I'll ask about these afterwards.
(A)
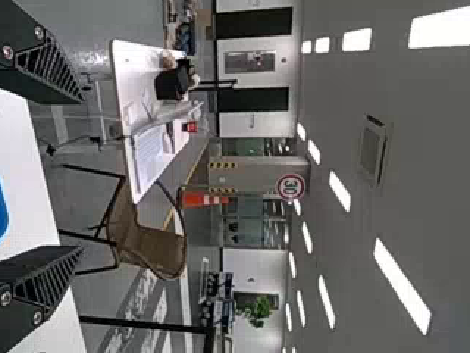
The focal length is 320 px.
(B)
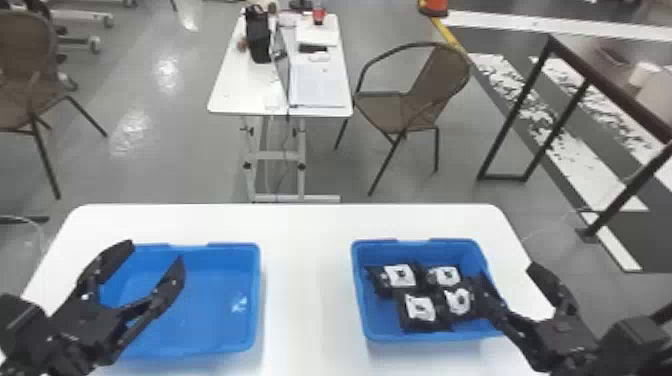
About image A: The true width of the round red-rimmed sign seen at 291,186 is 46 centimeters.
